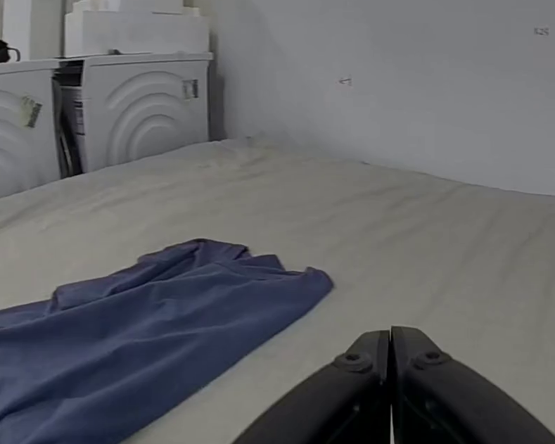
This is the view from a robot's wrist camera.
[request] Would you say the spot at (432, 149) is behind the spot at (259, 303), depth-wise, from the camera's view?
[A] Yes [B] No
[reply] A
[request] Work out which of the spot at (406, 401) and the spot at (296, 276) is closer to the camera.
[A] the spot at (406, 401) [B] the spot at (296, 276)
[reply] A
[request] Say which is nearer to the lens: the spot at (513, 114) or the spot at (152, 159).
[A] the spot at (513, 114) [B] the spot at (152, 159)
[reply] A
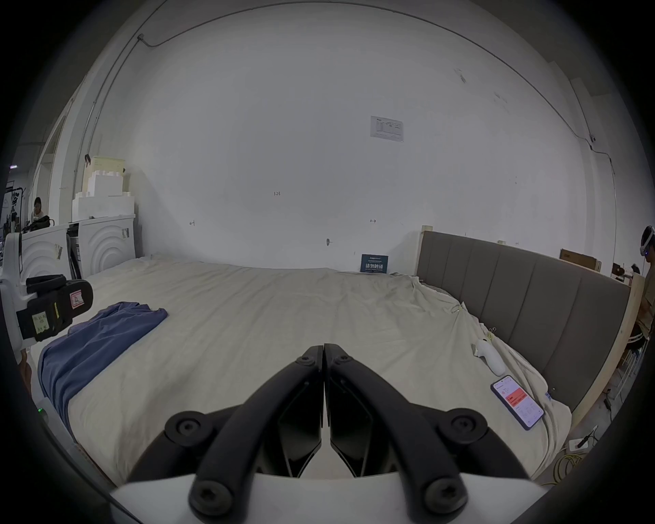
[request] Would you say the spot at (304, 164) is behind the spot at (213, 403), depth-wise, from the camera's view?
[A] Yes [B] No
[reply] A
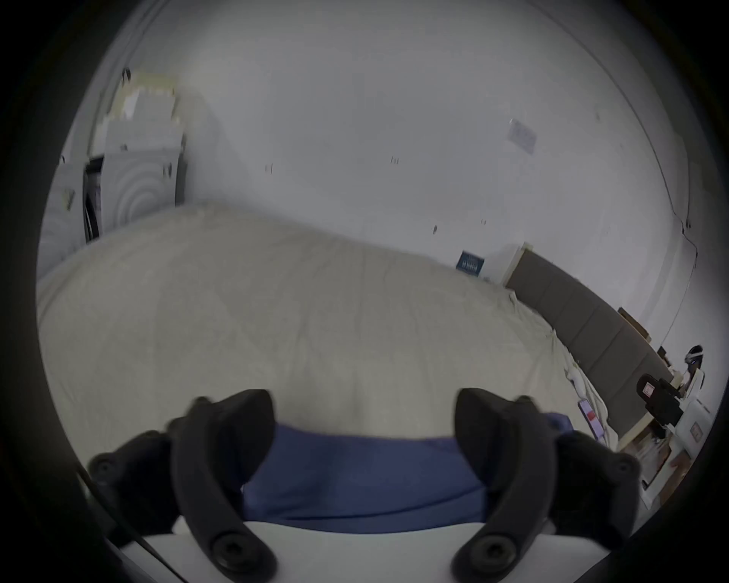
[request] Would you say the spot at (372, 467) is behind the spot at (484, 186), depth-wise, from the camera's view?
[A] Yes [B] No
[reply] B
